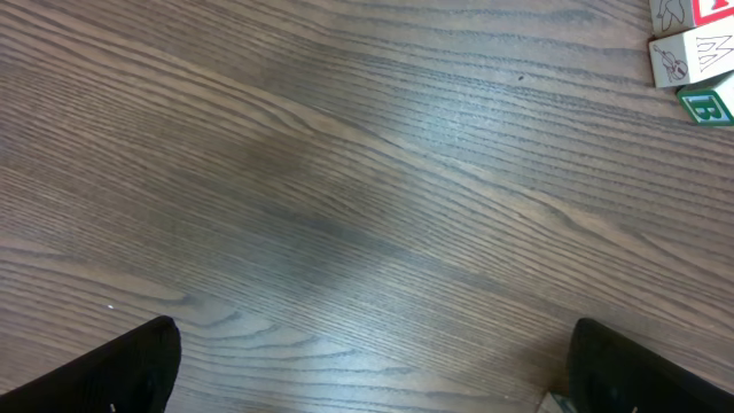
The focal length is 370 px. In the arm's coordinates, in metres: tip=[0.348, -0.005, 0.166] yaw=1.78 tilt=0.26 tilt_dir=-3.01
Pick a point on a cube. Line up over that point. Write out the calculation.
Cube: at (692, 56)
Spot straight below the gripper: (362, 206)
Error right in the image ≈ 0.194 m
Error up in the image ≈ 0.097 m
Image right, in the arm's axes = (cos(yaw), sin(yaw)) = (cos(1.78), sin(1.78)) = (-0.208, 0.978)
Image up, in the arm's axes = (-sin(yaw), cos(yaw)) = (-0.978, -0.208)
Move = error right × image right + error up × image up = 0.194 × (-0.208, 0.978) + 0.097 × (-0.978, -0.208) = (-0.135, 0.170) m
Goal = tip + move = (0.348, -0.005) + (-0.135, 0.170) = (0.213, 0.165) m
Distance to move = √((-0.135)² + 0.170²) = 0.217 m
Lined up before moving (within 0.02 m)? 0.217 ≥ 0.02, so no
